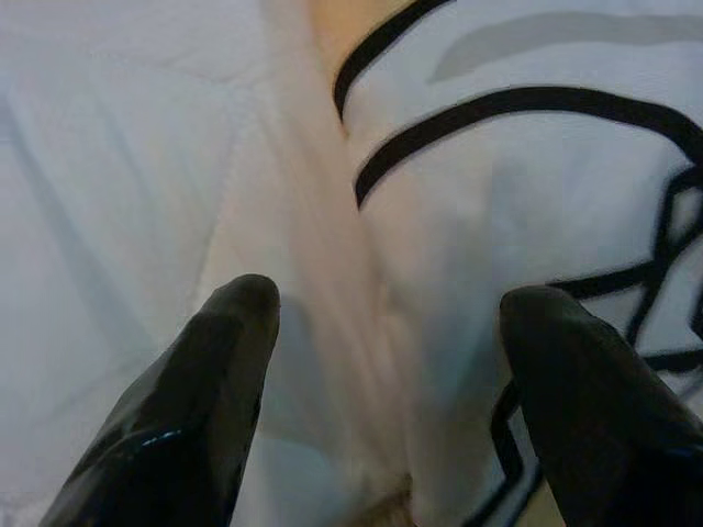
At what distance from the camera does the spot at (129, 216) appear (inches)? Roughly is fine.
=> around 5 in
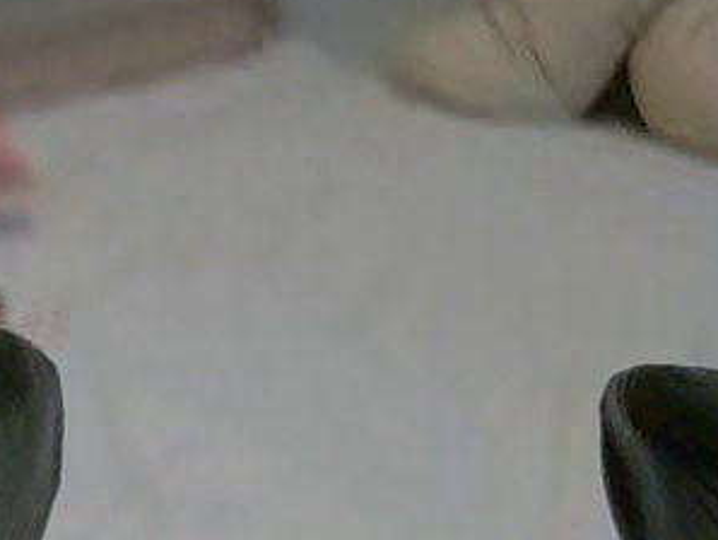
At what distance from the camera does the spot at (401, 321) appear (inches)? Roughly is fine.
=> around 23 in
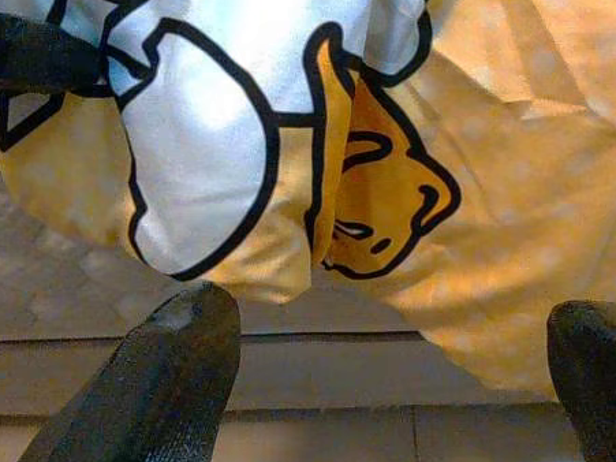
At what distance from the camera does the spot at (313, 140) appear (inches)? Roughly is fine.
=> around 9 in
